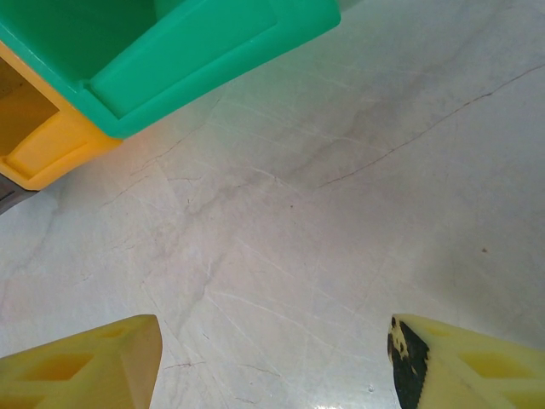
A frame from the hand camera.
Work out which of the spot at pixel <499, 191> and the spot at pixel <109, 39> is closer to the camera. the spot at pixel <499, 191>
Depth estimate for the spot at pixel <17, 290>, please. 35.6 cm
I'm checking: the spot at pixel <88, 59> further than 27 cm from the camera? no
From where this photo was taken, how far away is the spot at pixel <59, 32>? 14.0 cm
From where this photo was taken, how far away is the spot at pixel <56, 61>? 13.7 cm
